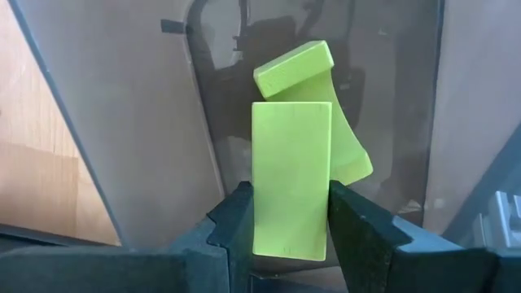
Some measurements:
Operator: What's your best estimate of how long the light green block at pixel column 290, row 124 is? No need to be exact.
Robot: ~6 centimetres
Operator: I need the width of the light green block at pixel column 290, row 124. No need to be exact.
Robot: ~3 centimetres
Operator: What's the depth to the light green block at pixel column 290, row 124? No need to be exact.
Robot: ~9 centimetres
